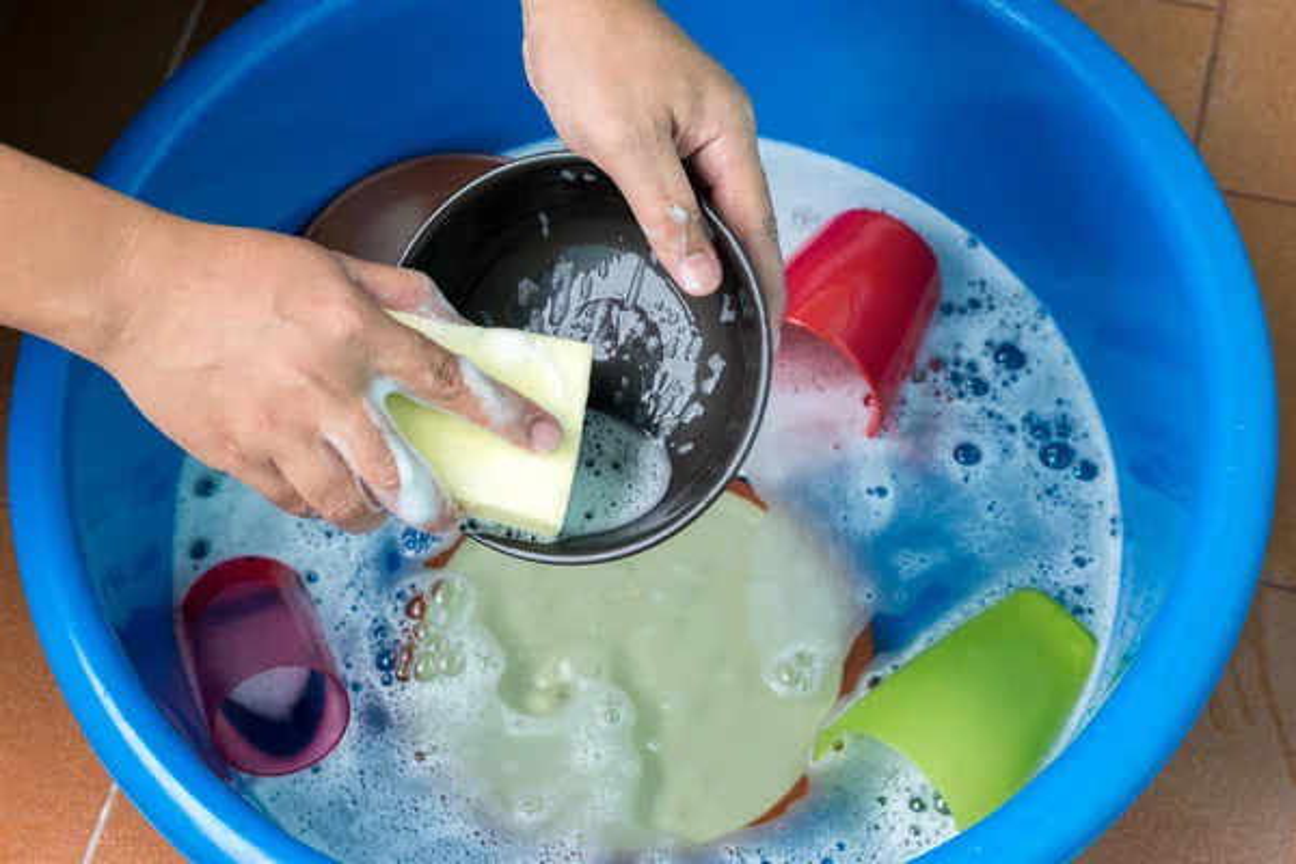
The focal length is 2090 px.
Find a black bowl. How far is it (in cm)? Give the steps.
Location: (616, 309)
Endpoints: (487, 176), (733, 478)
Size in pixels = √((733 − 487)² + (478 − 176)²) = 390 px
True size ≈ 15.8 cm
Depth = focal length × true size ÷ size in pixels = 2090 × 15.8 ÷ 390 = 84.7 cm
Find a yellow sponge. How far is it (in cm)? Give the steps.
Location: (489, 454)
Endpoints: (491, 329), (517, 528)
Size in pixels = √((517 − 491)² + (528 − 329)²) = 201 px
True size ≈ 7.1 cm
Depth = focal length × true size ÷ size in pixels = 2090 × 7.1 ÷ 201 = 73.8 cm
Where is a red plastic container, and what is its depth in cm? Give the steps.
Location: (867, 297)
Endpoints: (847, 210), (880, 428)
Size in pixels = √((880 − 847)² + (428 − 210)²) = 220 px
True size ≈ 9.8 cm
Depth = focal length × true size ÷ size in pixels = 2090 × 9.8 ÷ 220 = 93.1 cm
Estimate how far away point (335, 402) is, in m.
0.70
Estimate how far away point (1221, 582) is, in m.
0.76
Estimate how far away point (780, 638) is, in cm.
92.3
